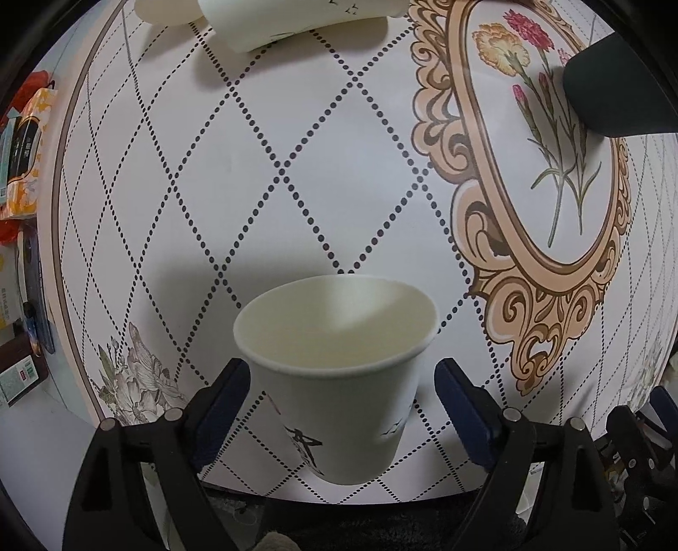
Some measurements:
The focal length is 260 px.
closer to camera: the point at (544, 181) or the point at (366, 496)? It looks like the point at (544, 181) is nearer.
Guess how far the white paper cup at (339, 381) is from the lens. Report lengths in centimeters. I'd estimate 6.4 centimetres.
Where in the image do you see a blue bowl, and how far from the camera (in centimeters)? I don't see a blue bowl.
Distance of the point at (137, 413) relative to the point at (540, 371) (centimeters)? Close to 34.0 centimetres.
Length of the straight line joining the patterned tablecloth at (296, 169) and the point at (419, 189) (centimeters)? My estimate is 6.0 centimetres.
